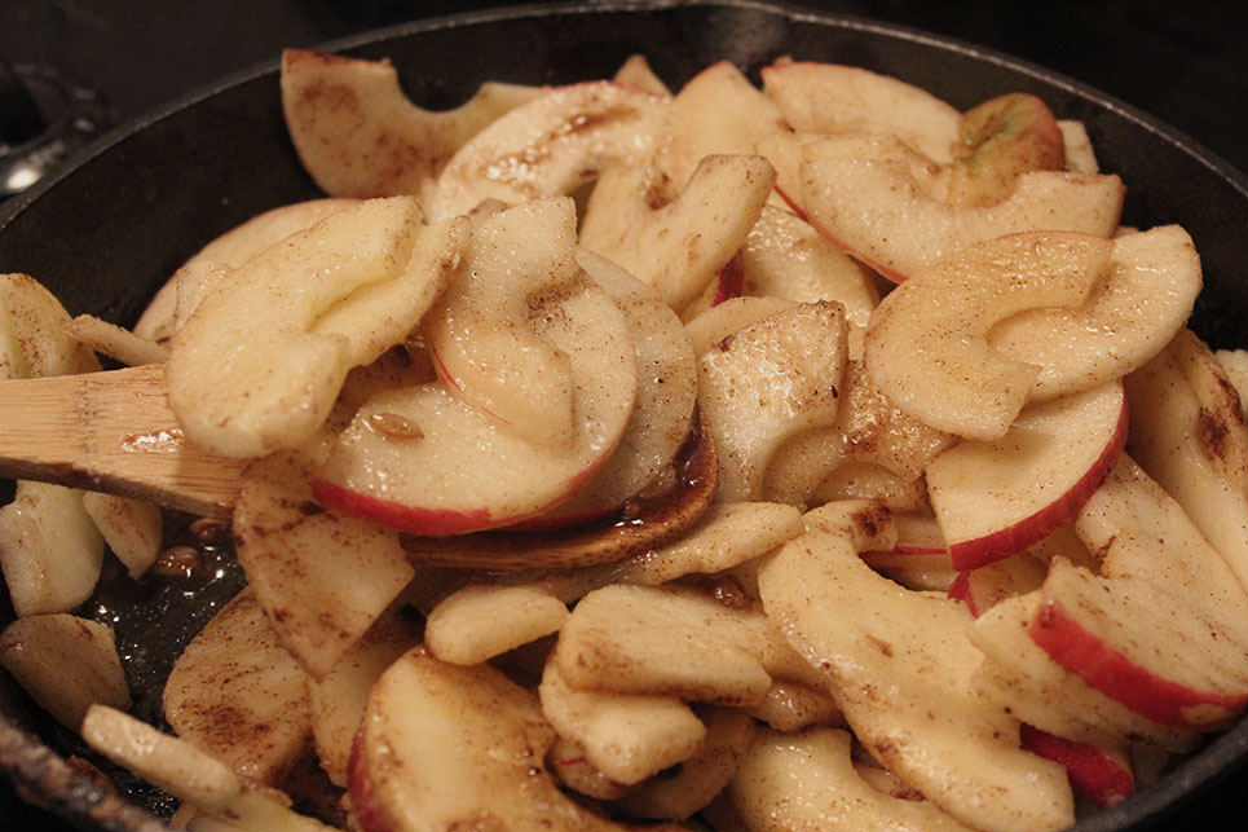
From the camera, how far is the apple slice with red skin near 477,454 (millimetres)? 297 millimetres.
